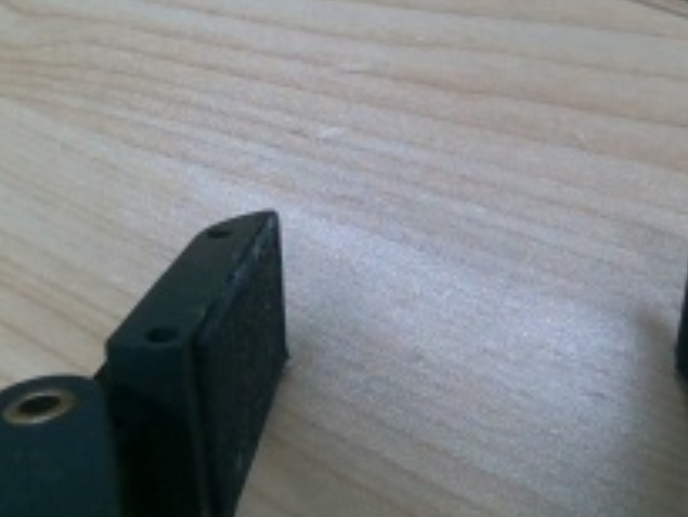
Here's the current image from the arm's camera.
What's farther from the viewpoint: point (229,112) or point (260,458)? Farther: point (229,112)
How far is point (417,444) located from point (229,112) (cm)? Somewhere around 6.7 cm.
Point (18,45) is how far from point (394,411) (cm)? Best guess: 10.0 cm.
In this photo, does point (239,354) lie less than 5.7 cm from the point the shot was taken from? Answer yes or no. No.
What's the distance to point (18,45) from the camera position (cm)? Roughly 14.3 cm.
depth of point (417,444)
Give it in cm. Around 10.0 cm.
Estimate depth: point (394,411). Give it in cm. It's about 10.2 cm away.
